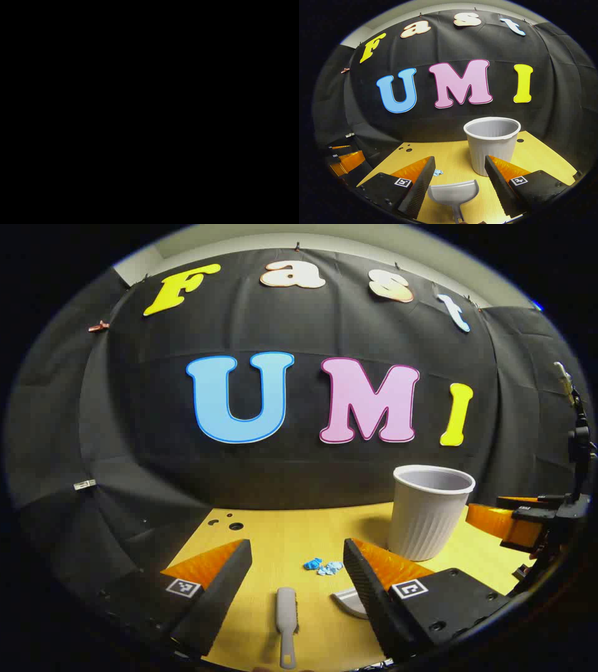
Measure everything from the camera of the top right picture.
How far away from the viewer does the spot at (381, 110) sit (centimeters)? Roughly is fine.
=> Estimated at 67 centimeters.
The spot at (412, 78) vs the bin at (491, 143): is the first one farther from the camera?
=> Yes.
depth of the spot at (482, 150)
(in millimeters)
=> Roughly 289 millimeters from the viewpoint.
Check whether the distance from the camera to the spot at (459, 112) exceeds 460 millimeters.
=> Yes.
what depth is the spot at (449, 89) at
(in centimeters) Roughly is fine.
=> 61 centimeters from the camera.
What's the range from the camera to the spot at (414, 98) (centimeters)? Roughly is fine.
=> It's 64 centimeters away.
